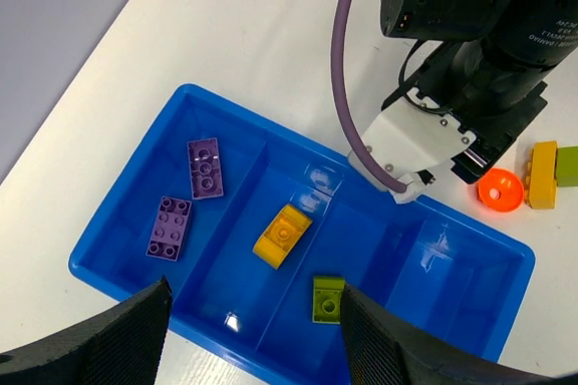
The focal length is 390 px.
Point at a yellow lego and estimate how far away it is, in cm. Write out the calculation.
Pixel: (288, 226)
Edge pixels: (264, 259), (299, 211)
Span in pixels = √((299 - 264)² + (259 - 211)²) = 59 px
Real span ≈ 6.0 cm
Depth = focal length · real span / span in pixels = 390 · 6.0 / 59 = 39.7 cm
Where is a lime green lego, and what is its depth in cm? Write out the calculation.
Pixel: (328, 288)
Edge pixels: (326, 323), (329, 277)
Span in pixels = √((329 - 326)² + (323 - 277)²) = 46 px
Real span ≈ 4.4 cm
Depth = focal length · real span / span in pixels = 390 · 4.4 / 46 = 37.3 cm
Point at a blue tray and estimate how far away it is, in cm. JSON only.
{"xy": [441, 270], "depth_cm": 40.4}
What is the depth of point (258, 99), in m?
0.45
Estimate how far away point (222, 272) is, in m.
0.40
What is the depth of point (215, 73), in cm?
45.4
